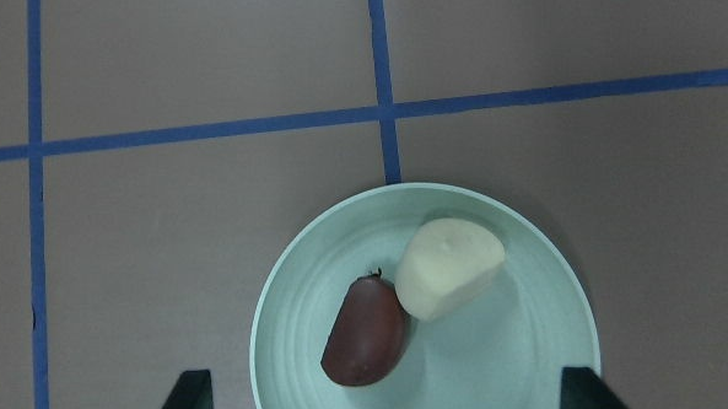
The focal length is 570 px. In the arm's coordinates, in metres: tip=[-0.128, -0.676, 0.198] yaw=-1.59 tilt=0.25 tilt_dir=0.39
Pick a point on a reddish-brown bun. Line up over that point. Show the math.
Reddish-brown bun: pixel (364, 329)
Spot straight below the gripper: (390, 315)
Offset right in the picture ≈ -0.015 m
Offset up in the picture ≈ -0.007 m
Picture right, in the arm's axes = (cos(yaw), sin(yaw)) = (cos(-1.59), sin(-1.59)) = (-0.019, -1.000)
Picture up, in the arm's axes = (-sin(yaw), cos(yaw)) = (1.000, -0.019)
Move = offset right × picture right + offset up × picture up = -0.015 × (-0.019, -1.000) + (-0.007) × (1.000, -0.019) = (-0.007, 0.015) m
Goal = tip + move = (-0.128, -0.676) + (-0.007, 0.015) = (-0.135, -0.661) m
Distance to move = √((-0.007)² + 0.015²) = 0.017 m
Lined up before the move (within 0.02 m)? 0.017 < 0.02, so yes
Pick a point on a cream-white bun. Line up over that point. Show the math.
Cream-white bun: pixel (451, 269)
Spot straight below the gripper: (390, 315)
Offset right in the picture ≈ 0.033 m
Offset up in the picture ≈ 0.025 m
Picture right, in the arm's axes = (cos(yaw), sin(yaw)) = (cos(-1.59), sin(-1.59)) = (-0.019, -1.000)
Picture up, in the arm's axes = (-sin(yaw), cos(yaw)) = (1.000, -0.019)
Move = offset right × picture right + offset up × picture up = 0.033 × (-0.019, -1.000) + 0.025 × (1.000, -0.019) = (0.024, -0.033) m
Goal = tip + move = (-0.128, -0.676) + (0.024, -0.033) = (-0.104, -0.709) m
Distance to move = √(0.024² + (-0.033)²) = 0.041 m
Lined up before the move (within 0.02 m)? 0.041 ≥ 0.02, so no
